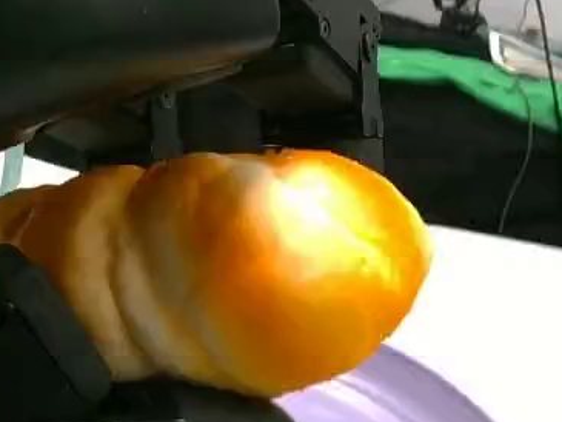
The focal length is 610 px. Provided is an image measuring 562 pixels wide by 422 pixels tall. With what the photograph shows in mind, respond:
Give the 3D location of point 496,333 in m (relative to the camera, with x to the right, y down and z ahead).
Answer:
(0.129, 0.074, 0.361)

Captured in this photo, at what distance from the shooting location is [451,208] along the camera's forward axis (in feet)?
2.493

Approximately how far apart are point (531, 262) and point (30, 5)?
18.82 inches

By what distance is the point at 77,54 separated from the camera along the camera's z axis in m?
0.065

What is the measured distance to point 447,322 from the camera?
0.364 m

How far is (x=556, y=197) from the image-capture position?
29.72 inches

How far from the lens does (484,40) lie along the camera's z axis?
115.7cm

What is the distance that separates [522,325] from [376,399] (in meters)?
0.154

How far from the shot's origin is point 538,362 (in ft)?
1.103

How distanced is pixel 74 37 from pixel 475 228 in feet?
2.466

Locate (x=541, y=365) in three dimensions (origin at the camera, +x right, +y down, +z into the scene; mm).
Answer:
(145, 87, 335)

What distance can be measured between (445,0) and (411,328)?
1052 mm

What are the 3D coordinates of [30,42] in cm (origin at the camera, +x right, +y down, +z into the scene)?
(-2.5, -1.7, 6.1)

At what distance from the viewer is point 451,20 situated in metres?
1.247

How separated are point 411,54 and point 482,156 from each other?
20.3cm

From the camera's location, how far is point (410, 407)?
0.259 metres

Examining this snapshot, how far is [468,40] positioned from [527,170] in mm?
473

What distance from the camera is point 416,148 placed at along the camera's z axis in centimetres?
74.8
